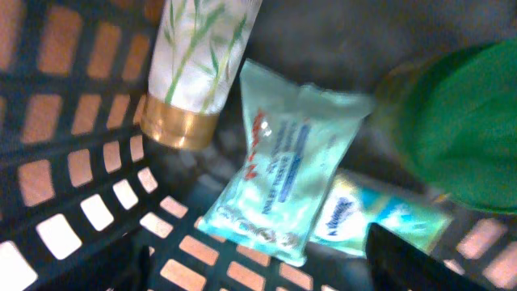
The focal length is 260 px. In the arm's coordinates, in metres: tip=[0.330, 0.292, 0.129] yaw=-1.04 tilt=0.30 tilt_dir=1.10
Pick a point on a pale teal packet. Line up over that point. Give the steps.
Pale teal packet: at (283, 183)
Going straight down, the gripper lands at: (276, 179)
Error right in the picture ≈ 0.003 m
Error up in the picture ≈ -0.002 m
Picture right, in the arm's axes = (cos(yaw), sin(yaw)) = (cos(-1.04), sin(-1.04)) = (0.506, -0.862)
Picture up, in the arm's axes = (-sin(yaw), cos(yaw)) = (0.862, 0.506)
Move = error right × picture right + error up × picture up = 0.003 × (0.506, -0.862) + (-0.002) × (0.862, 0.506) = (0.000, -0.004) m
Goal = tip + move = (0.330, 0.292) + (0.000, -0.004) = (0.330, 0.288) m
Distance to move = √(0.000² + (-0.004)²) = 0.004 m
Lined up before moving (within 0.02 m)? 0.004 < 0.02, so yes
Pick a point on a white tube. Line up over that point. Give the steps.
White tube: at (198, 65)
Going straight down, the gripper lands at: (276, 179)
Error right in the picture ≈ -0.044 m
Error up in the picture ≈ 0.066 m
Picture right, in the arm's axes = (cos(yaw), sin(yaw)) = (cos(-1.04), sin(-1.04)) = (0.506, -0.862)
Picture up, in the arm's axes = (-sin(yaw), cos(yaw)) = (0.862, 0.506)
Move = error right × picture right + error up × picture up = -0.044 × (0.506, -0.862) + 0.066 × (0.862, 0.506) = (0.035, 0.071) m
Goal = tip + move = (0.330, 0.292) + (0.035, 0.071) = (0.365, 0.363) m
Distance to move = √(0.035² + 0.071²) = 0.079 m
Lined up before moving (within 0.02 m)? 0.079 ≥ 0.02, so no
